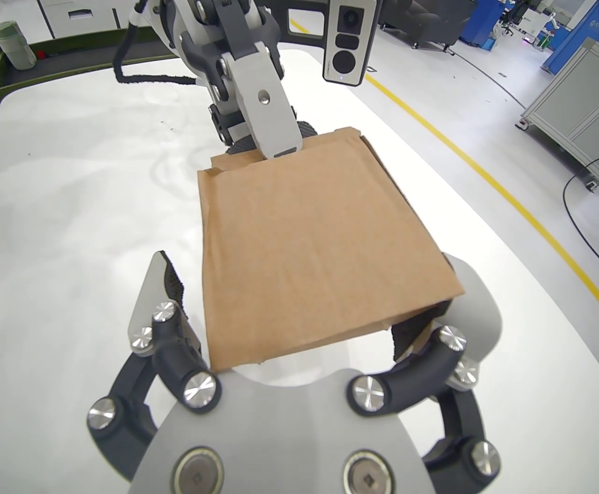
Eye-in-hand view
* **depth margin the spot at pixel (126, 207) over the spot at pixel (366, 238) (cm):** 17.0
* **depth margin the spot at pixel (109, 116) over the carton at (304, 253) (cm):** 24.4
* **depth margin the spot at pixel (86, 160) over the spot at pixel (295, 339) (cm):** 21.0
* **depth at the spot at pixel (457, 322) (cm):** 6.8
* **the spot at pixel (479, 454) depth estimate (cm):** 4.9
